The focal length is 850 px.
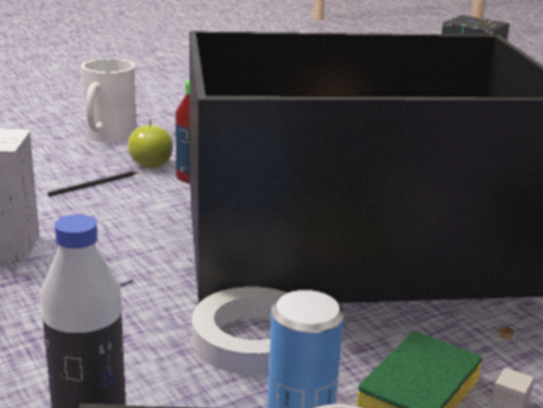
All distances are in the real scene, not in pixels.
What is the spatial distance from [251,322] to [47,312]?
266mm

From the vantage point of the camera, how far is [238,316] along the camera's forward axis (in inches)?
33.18

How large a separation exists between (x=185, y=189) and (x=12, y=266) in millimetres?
277

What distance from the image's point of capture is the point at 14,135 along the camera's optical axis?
921 millimetres

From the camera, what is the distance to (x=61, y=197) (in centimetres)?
109.1

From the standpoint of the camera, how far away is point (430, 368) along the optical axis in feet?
2.410

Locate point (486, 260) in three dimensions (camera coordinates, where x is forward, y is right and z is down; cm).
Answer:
(87.7, 22.4, 5.8)

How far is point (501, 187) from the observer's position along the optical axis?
2.766 feet

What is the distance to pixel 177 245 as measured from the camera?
98.4 cm

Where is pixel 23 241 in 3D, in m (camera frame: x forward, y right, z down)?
(0.925, -0.268, 0.040)

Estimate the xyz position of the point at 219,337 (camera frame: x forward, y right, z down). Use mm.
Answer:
(771, -47, 121)

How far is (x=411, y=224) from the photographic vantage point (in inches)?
33.43

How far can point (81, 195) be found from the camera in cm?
110.1

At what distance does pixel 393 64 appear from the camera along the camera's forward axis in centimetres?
104.2
